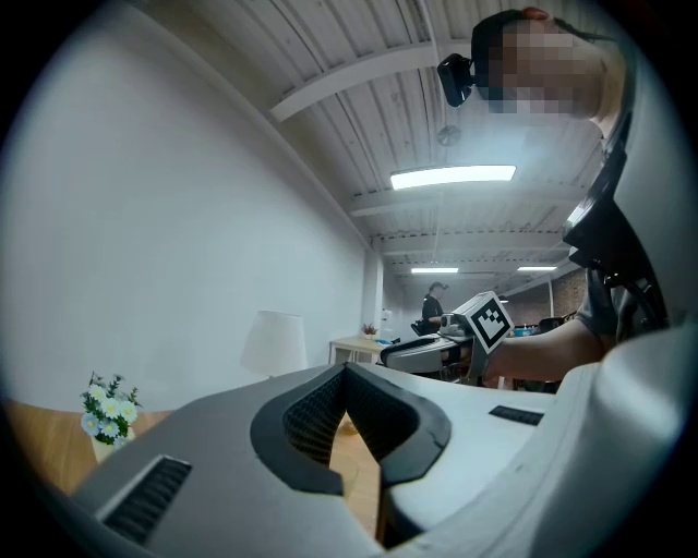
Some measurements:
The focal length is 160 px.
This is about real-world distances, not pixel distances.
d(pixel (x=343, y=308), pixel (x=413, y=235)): 1.9 m
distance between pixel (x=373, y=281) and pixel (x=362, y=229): 0.9 m
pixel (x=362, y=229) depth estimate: 2.5 m
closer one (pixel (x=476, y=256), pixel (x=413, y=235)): Pixel (x=413, y=235)
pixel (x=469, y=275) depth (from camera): 3.8 m
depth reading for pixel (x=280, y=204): 1.2 m
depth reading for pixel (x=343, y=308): 2.1 m
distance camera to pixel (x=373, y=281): 2.8 m
